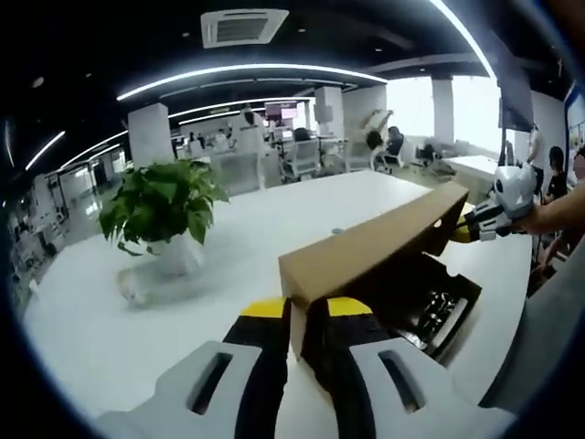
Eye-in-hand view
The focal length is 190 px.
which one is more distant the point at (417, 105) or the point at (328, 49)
The point at (417, 105).
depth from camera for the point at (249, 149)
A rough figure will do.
264 centimeters.
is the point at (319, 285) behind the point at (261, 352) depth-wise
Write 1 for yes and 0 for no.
1
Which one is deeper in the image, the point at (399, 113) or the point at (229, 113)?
The point at (229, 113).
